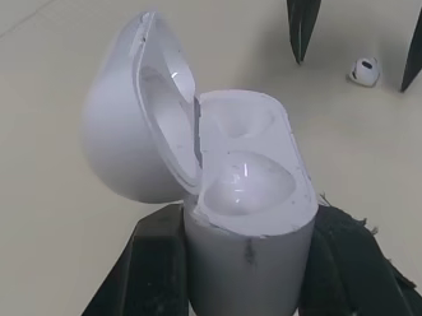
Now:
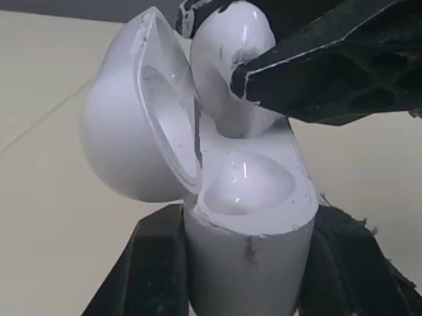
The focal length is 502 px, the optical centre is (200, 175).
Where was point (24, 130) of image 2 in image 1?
[3, 47]
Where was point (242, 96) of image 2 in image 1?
moved
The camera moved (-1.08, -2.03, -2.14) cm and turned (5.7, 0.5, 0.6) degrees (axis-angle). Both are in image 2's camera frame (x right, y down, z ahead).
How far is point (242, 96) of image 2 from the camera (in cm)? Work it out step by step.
Same point in image 1: it moved, so can't triangulate
Depth: about 8.7 cm
